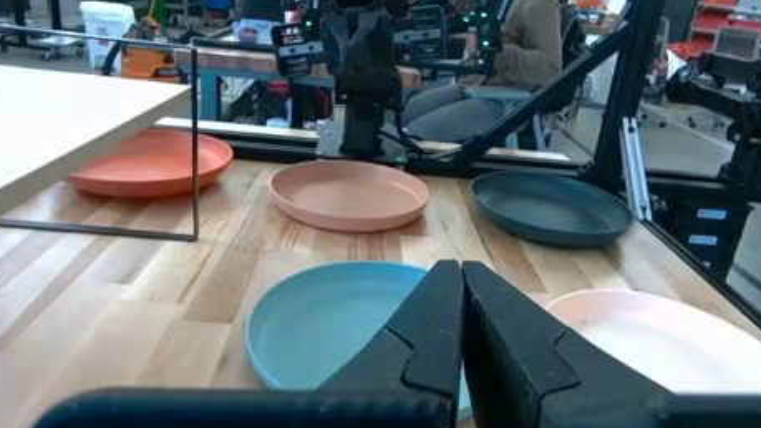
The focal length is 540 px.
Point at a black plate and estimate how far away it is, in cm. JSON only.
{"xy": [554, 211], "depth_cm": 67.6}
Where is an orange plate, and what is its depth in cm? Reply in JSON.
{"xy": [352, 196], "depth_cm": 65.9}
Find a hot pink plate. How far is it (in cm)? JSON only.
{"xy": [665, 337], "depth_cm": 44.1}
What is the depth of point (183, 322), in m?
0.396
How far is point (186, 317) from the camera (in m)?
0.402
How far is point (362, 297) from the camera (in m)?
0.451
